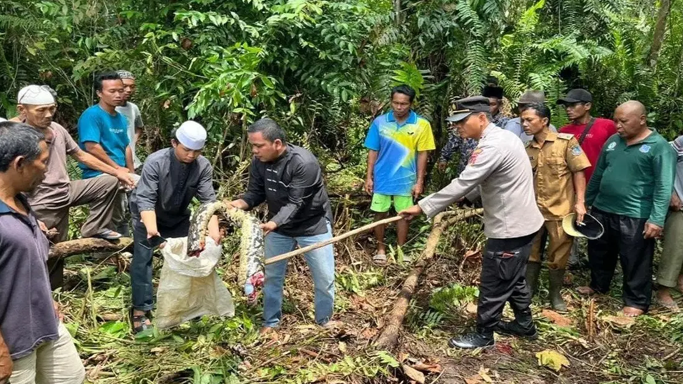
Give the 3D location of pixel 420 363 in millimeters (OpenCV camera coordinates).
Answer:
(587, 1274, 3903)

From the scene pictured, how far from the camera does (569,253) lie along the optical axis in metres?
4.93

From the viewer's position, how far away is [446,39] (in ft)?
22.6

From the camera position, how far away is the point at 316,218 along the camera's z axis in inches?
170

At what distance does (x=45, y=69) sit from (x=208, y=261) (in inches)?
174

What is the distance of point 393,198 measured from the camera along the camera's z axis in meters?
6.01

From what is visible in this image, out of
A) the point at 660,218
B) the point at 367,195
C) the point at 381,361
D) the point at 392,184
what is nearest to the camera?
the point at 381,361

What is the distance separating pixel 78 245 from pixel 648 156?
202 inches

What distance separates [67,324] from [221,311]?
125cm

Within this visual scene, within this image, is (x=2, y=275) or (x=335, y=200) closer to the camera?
(x=2, y=275)

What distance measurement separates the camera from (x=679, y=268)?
5.09 meters

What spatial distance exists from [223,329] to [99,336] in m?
0.96

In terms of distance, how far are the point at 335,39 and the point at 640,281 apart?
4001 millimetres

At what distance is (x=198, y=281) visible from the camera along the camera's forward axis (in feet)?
12.9

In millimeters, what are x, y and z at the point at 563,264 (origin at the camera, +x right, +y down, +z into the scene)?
(2082, 680, 4952)

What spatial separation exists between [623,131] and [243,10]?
4300mm

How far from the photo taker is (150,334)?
13.5ft

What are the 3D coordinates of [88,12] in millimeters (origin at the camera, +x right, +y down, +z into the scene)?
(-3277, -2327, 6671)

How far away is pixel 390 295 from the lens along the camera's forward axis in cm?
527

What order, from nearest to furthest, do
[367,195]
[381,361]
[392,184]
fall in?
1. [381,361]
2. [392,184]
3. [367,195]

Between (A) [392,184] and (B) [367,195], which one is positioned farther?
(B) [367,195]

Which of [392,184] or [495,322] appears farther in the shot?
[392,184]

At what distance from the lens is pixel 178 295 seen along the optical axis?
3.86 m
